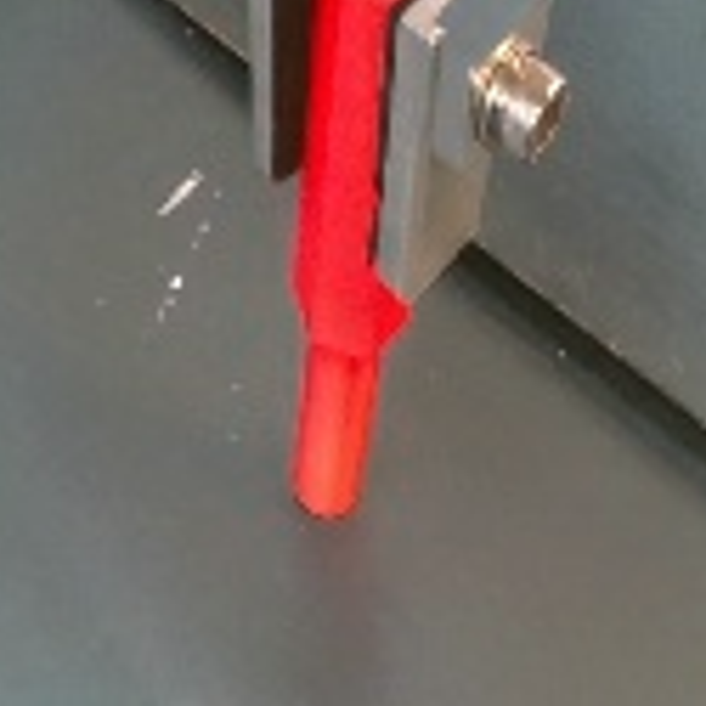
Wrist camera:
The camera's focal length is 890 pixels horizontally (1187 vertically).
Operator: How far does the camera sit from the spot at (189,674)? A rough figure will do. Write numbers in words.
Robot: Eighteen centimetres.
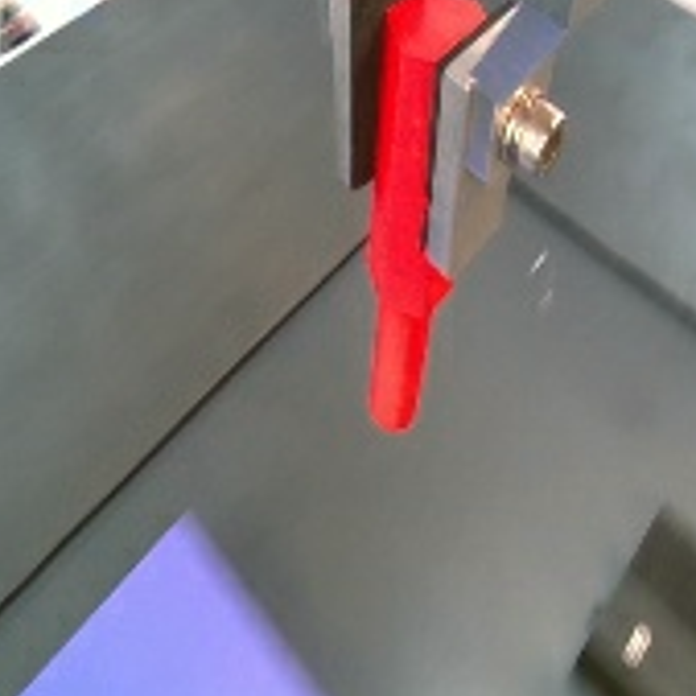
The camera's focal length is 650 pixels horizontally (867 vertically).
Operator: How far does the camera sit from the spot at (212,207)? A rough figure will do. Write numbers in words.
Robot: Forty-seven centimetres.
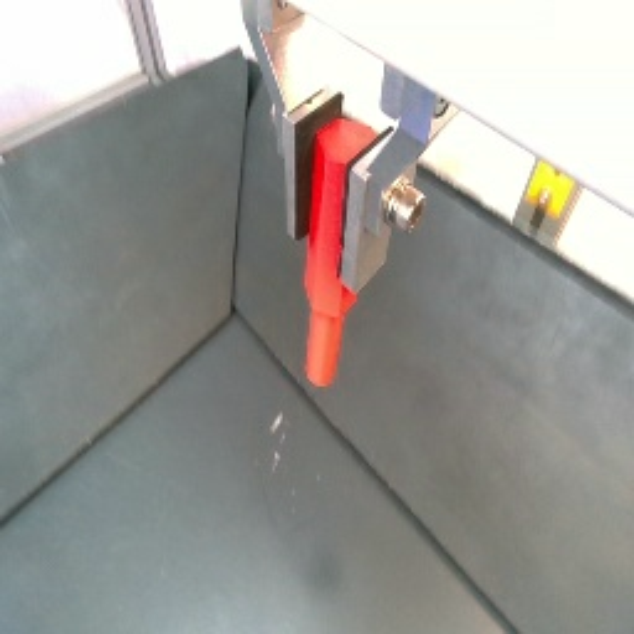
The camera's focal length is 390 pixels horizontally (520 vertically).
Operator: How far does the camera sit from the spot at (110,60)? A rough figure will do. Write numbers in words.
Robot: Seventy-seven centimetres.
